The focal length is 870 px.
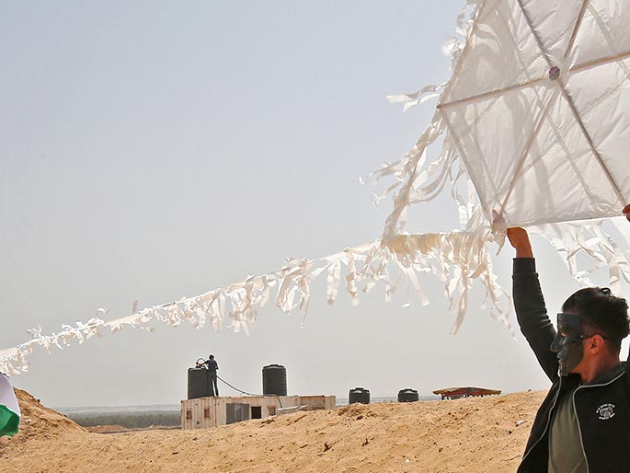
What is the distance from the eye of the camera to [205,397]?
1710cm

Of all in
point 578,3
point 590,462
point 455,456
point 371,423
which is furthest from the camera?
point 371,423

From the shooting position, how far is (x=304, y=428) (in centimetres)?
1145

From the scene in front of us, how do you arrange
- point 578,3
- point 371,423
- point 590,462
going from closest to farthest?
point 590,462 < point 578,3 < point 371,423

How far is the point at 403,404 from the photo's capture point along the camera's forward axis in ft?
38.5

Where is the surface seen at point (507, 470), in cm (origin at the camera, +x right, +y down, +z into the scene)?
(174, 211, 775)

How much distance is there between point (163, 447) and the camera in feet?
40.1

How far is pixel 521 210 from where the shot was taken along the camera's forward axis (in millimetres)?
3495

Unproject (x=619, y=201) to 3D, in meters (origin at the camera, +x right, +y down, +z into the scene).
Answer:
(1.13, -0.13, 3.24)

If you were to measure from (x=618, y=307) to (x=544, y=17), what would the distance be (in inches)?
51.4

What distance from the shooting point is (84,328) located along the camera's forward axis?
4225mm

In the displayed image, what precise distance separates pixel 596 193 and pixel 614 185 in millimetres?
75

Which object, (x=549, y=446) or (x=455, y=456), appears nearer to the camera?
(x=549, y=446)

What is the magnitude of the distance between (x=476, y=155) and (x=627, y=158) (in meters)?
0.65

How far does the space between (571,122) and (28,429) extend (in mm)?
13597

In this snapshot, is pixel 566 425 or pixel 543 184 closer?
pixel 566 425

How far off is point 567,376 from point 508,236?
2.37ft

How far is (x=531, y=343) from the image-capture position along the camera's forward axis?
3.36 m

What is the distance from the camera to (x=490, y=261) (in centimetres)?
362

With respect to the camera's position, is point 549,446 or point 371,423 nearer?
point 549,446

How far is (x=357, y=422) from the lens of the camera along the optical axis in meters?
10.8

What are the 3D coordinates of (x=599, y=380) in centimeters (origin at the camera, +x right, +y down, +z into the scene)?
(94, 48, 286)

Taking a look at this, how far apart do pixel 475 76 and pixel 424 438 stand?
6.28 m
